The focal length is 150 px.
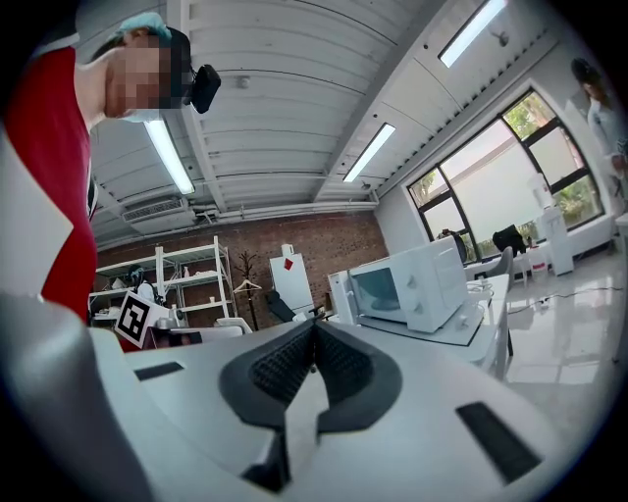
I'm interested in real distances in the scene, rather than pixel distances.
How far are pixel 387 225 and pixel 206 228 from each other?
4.149 m

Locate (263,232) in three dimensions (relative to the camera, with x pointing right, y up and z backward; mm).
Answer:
(-1019, 337, -2850)

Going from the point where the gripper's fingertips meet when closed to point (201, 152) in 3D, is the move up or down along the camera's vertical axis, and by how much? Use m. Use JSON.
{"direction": "up", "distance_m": 1.145}

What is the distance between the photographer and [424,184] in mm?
2705

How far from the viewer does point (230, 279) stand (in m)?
2.341

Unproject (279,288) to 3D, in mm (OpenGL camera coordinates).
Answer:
(-518, -568, -2092)

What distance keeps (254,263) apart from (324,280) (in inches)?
54.83

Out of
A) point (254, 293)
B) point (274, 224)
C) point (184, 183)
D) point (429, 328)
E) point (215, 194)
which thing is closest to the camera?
point (429, 328)

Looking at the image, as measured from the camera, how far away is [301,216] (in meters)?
3.201

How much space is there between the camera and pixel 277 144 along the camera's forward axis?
174.9 centimetres

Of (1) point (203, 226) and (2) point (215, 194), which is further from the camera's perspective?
(1) point (203, 226)

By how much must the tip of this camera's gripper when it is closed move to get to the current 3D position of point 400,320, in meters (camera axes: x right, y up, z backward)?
(0.306, -0.192, -0.341)

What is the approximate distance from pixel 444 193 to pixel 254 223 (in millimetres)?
3921

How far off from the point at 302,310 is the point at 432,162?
3.663 metres

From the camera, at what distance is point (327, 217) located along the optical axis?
11.132 feet

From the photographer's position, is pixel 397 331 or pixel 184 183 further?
pixel 184 183

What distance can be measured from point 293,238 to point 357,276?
95.67 inches

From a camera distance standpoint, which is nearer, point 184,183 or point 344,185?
point 184,183

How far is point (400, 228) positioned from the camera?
10.721ft

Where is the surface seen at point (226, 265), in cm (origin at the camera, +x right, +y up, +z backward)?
(-155.0, -27.0, -237.1)

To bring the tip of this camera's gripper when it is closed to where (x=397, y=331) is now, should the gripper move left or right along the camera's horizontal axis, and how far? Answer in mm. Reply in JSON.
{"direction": "right", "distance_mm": 275}

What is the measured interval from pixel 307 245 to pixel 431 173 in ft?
10.207

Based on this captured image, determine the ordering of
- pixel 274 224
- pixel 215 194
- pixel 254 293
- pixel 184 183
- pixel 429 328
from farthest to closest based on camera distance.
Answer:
pixel 274 224 > pixel 254 293 > pixel 215 194 > pixel 184 183 > pixel 429 328

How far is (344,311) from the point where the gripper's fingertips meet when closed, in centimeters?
35.4

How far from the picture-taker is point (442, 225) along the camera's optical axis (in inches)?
99.82

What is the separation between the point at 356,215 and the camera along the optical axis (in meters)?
3.681

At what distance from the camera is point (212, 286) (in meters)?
2.274
